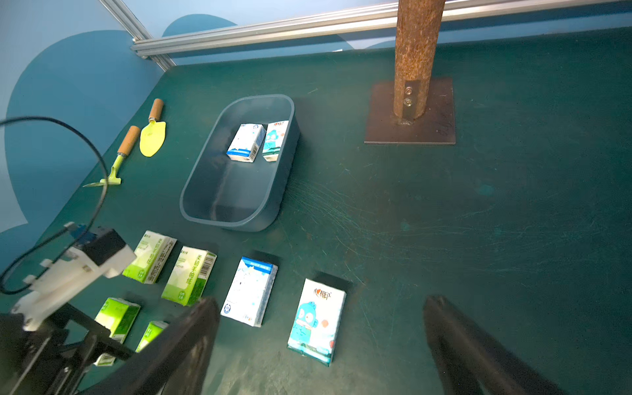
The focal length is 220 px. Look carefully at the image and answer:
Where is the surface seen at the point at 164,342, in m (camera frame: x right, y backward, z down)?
(-0.045, -0.066, 0.043)

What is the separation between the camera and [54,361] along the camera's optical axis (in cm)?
19.3

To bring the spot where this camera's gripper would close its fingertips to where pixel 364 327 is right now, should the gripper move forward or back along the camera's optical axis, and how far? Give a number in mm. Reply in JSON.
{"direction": "forward", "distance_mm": 179}

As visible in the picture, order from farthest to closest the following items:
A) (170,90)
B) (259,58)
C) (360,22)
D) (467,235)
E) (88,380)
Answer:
(170,90) → (259,58) → (360,22) → (88,380) → (467,235)

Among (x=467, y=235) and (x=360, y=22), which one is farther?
(x=360, y=22)

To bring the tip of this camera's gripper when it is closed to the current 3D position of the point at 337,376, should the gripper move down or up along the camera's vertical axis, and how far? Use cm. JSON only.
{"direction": "down", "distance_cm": 15.6}

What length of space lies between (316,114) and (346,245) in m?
0.266

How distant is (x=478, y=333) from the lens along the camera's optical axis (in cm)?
7.1

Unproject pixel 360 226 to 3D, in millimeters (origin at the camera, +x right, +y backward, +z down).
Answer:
(67, -334, 55)

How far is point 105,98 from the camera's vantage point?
0.615m

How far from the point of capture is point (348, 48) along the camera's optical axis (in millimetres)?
540

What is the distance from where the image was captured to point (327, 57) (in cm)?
55.2

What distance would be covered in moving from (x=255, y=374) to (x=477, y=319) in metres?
0.274

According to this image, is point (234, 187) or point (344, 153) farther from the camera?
point (234, 187)

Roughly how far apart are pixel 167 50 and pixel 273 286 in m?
0.714

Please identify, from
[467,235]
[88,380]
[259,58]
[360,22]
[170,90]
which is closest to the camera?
[467,235]

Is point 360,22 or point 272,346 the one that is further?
point 360,22

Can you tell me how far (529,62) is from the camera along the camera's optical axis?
38.6cm

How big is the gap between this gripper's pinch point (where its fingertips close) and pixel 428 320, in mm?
48

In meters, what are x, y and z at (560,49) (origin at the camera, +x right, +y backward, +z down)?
(0.423, -0.380, -0.221)

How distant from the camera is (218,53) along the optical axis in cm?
66.3

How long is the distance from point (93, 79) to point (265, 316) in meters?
0.735

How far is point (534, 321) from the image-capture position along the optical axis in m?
0.236

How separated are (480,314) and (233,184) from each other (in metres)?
0.420

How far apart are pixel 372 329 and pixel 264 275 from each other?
0.156 meters

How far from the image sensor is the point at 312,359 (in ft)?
0.899

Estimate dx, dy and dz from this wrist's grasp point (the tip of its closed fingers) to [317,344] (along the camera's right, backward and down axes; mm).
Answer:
(1, -163, 120)
